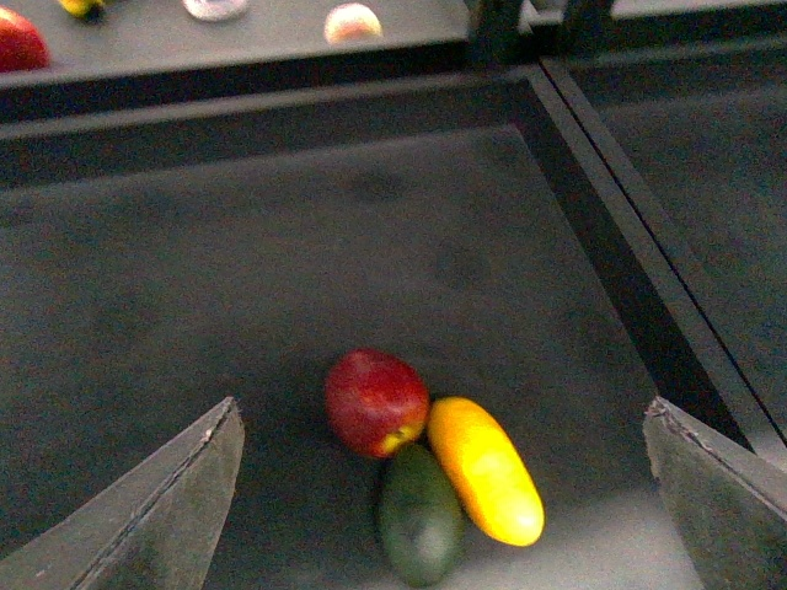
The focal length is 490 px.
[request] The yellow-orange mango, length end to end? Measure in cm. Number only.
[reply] 11.9
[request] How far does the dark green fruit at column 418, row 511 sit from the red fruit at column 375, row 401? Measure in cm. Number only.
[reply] 8.3
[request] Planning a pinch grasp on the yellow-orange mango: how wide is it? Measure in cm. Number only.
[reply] 5.4
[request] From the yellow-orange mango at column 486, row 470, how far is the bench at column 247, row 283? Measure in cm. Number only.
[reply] 30.7
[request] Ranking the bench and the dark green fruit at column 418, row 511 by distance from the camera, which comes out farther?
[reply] bench
